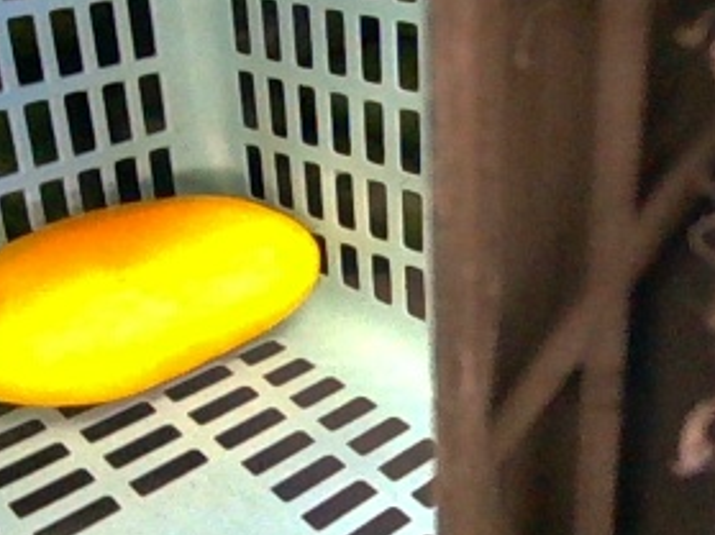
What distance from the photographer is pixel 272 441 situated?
0.303m

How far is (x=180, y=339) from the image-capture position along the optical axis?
1.042ft

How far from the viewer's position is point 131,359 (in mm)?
311

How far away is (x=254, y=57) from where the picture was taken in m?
0.336

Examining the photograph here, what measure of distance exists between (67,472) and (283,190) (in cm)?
11.4

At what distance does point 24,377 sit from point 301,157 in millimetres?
108

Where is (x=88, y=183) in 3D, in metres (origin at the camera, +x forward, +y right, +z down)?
(0.346, -0.087, -0.028)

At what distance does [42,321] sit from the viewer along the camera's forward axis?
30.3 centimetres

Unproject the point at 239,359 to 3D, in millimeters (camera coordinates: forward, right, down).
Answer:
(335, -37, 29)

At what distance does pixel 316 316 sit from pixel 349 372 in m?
0.033

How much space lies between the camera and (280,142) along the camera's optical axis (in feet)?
1.131

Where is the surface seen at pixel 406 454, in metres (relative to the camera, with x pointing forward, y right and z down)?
(0.293, 0.014, 0.053)

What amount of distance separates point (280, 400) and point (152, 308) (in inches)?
1.85

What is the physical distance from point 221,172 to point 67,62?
66 millimetres

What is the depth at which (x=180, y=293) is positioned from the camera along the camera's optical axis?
31.8 centimetres

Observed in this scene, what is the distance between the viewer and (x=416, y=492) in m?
0.282

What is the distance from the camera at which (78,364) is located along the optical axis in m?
0.305
